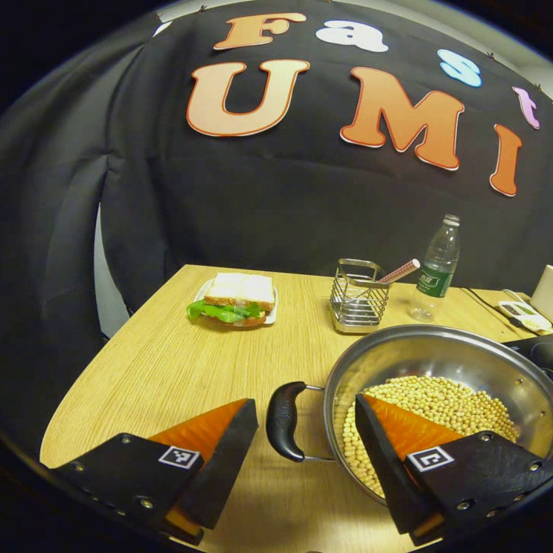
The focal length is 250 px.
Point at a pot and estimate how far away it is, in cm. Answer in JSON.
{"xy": [422, 350], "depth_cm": 27.0}
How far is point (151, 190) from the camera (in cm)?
56.8
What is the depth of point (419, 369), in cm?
27.0
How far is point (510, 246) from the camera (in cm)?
67.2
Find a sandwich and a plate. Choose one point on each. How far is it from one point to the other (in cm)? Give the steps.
Sandwich: pixel (237, 302), depth ≈ 34.2 cm
Plate: pixel (271, 313), depth ≈ 38.1 cm
Offset in the image plane ≈ 5.0 cm
Depth offset = 38.1 - 34.2 = 3.9 cm
Straight-line distance = √(offset in the image plane² + depth offset²) = √(5.0² + 3.9²) = 6.3 cm
